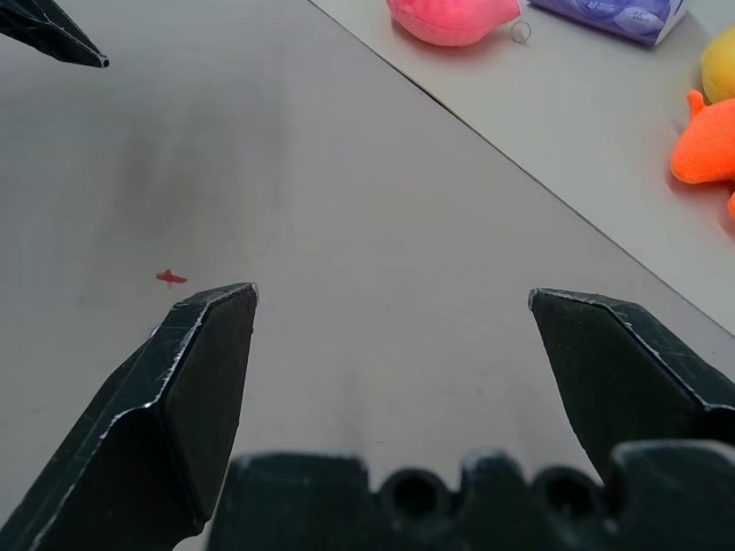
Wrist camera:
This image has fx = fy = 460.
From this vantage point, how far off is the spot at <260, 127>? 299 mm.
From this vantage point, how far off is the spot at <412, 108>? 326 mm.
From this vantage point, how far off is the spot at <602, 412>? 76 mm.
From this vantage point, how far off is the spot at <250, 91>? 321 mm.
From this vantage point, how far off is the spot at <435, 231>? 259 mm.
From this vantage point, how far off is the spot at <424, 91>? 343 mm.
